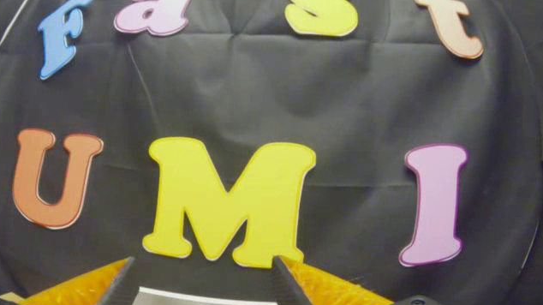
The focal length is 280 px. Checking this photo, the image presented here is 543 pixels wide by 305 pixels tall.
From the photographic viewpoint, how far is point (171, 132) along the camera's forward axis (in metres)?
0.574

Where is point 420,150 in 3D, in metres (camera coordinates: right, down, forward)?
(0.341, -0.001, 0.549)

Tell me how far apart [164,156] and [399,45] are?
2.126 feet

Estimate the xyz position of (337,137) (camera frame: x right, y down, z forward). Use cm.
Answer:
(14.4, -3.5, 57.5)

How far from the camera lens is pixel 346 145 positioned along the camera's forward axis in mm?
572

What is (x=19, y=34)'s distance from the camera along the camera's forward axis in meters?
0.610

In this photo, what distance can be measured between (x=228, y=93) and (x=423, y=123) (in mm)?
460

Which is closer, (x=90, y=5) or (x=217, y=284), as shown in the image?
(x=217, y=284)

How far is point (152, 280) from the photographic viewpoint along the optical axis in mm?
536

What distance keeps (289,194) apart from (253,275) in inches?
8.49

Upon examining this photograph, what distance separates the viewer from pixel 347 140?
0.573 metres

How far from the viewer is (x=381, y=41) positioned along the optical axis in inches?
23.51

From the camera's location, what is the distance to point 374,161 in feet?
1.854

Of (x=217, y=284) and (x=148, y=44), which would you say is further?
(x=148, y=44)

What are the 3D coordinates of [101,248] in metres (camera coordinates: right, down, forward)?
(-0.401, 0.279, 0.539)

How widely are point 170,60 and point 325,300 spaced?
654 mm

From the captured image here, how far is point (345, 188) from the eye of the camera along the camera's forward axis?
558 millimetres

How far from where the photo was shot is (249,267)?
54.4 cm

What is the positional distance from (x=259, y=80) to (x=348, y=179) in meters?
0.312

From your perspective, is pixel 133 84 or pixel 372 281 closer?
pixel 372 281

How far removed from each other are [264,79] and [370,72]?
0.255 meters
